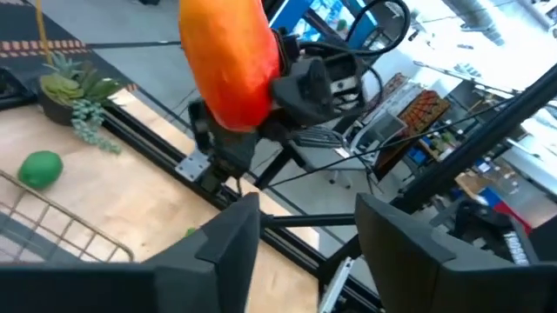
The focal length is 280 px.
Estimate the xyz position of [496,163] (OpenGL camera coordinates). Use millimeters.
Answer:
(3463, -76, -4475)

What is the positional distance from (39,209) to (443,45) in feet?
17.500

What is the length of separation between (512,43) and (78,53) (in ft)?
15.289

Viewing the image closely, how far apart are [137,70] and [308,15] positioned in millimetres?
1944

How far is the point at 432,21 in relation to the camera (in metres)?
4.251

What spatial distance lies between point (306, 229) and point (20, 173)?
642 millimetres

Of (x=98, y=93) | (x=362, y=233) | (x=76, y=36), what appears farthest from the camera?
(x=76, y=36)

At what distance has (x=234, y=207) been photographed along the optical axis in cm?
9.3

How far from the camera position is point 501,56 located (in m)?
3.722

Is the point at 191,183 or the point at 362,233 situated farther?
the point at 191,183

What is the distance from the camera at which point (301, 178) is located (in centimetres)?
313.7

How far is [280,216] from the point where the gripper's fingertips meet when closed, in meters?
0.561

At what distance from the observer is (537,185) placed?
4.024 m

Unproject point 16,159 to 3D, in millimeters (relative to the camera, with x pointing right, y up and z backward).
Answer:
(-417, -1, -440)

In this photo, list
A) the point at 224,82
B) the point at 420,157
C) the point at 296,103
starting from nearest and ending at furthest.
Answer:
the point at 224,82 → the point at 296,103 → the point at 420,157

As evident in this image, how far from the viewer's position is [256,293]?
1.801 feet

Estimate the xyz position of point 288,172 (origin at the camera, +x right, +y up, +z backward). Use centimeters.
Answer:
(8.2, -14.2, -300.0)

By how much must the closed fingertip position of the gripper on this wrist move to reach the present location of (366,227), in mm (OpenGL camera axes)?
(19, -4, 16)

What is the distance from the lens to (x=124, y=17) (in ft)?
10.363

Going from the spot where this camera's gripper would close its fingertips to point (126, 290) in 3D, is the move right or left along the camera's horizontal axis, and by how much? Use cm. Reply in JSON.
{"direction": "left", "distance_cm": 3.0}

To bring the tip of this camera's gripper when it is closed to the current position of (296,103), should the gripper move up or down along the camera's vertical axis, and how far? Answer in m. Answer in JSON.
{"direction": "up", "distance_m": 0.065}

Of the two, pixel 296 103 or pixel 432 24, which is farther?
pixel 432 24

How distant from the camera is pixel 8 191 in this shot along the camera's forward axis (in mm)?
399

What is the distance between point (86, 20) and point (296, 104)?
125.91 inches

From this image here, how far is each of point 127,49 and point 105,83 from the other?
8.525 feet

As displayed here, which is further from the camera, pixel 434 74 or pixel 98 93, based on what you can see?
pixel 434 74

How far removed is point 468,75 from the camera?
4356 millimetres
